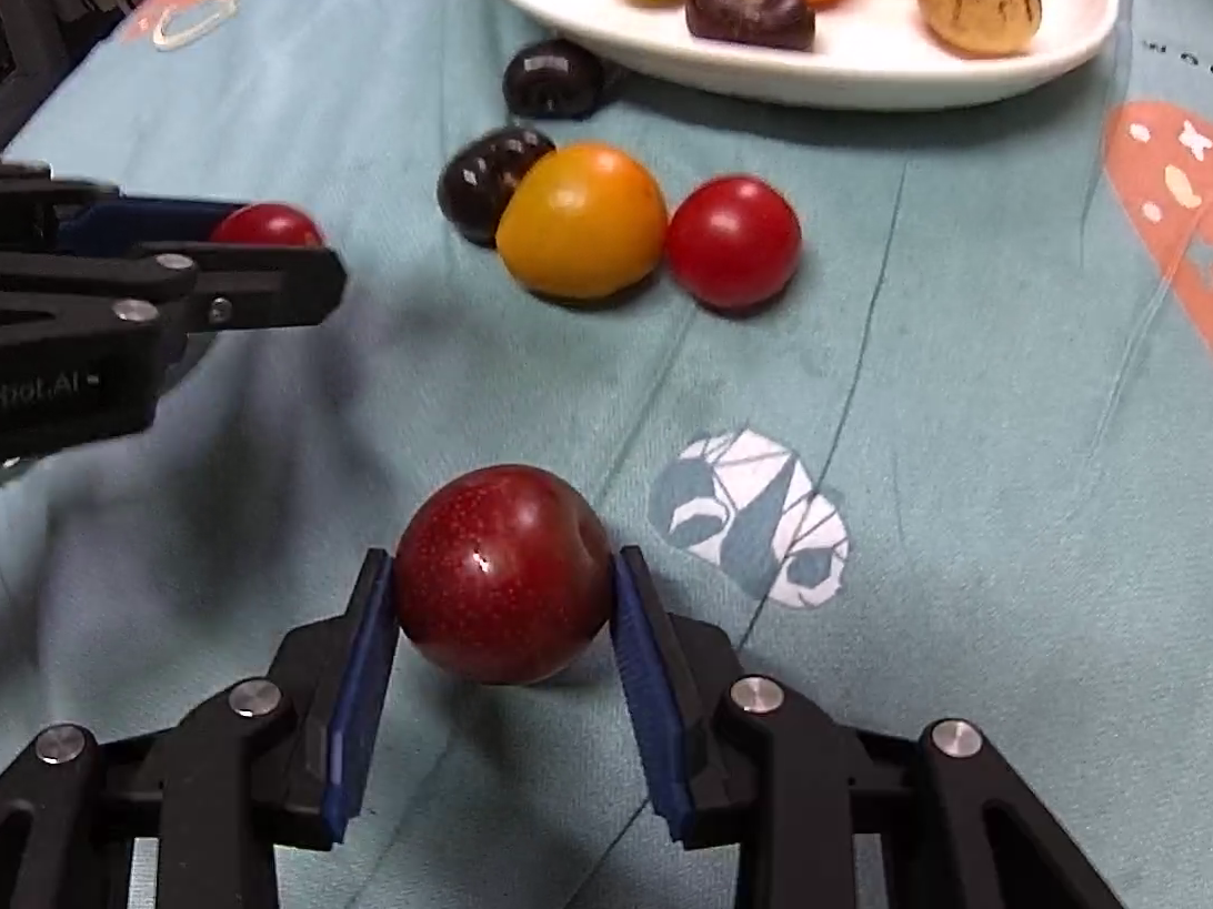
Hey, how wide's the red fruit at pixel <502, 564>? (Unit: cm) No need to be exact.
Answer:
approx. 4 cm
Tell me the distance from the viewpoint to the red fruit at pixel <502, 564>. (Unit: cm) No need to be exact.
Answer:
approx. 10 cm
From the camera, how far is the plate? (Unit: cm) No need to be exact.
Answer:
approx. 16 cm
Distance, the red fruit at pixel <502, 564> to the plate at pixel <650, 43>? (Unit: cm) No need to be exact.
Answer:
approx. 14 cm
